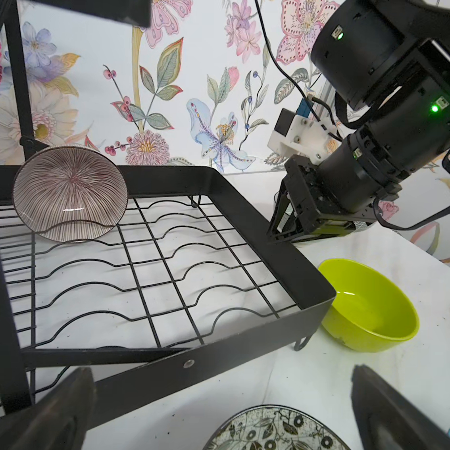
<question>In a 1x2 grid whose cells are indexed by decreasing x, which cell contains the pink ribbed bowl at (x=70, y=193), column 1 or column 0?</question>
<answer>Column 1</answer>
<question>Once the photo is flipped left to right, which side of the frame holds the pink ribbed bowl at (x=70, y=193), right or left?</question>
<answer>Right</answer>
